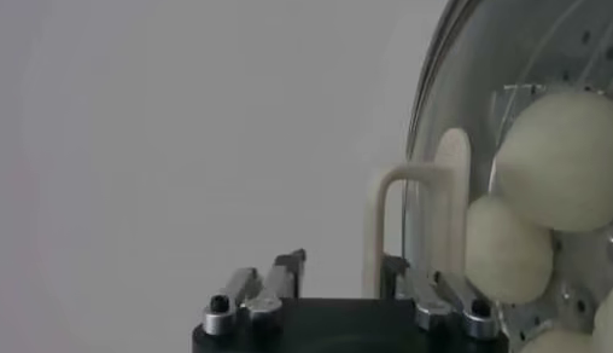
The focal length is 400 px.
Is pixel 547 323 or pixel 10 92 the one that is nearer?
pixel 547 323

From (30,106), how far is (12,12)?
0.117m

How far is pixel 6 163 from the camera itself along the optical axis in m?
0.507

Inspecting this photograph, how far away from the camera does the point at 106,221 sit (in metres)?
0.515

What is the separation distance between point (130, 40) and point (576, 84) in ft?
1.597

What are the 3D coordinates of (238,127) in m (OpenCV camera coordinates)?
(-0.087, -0.063, 0.515)

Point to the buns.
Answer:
[566,161]

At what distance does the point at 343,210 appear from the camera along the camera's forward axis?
52.6 centimetres

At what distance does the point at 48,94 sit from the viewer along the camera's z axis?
1.658 ft

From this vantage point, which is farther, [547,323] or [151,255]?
[151,255]

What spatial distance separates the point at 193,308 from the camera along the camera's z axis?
52.3 centimetres

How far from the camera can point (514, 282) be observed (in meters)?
0.251

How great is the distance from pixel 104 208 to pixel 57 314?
0.478 feet

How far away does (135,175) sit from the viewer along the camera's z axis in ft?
1.684

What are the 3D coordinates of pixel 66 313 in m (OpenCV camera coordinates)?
(-0.302, 0.172, 0.517)

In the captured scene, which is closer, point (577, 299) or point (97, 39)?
point (577, 299)

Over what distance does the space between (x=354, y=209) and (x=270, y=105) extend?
174 mm

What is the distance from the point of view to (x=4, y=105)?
0.504 meters
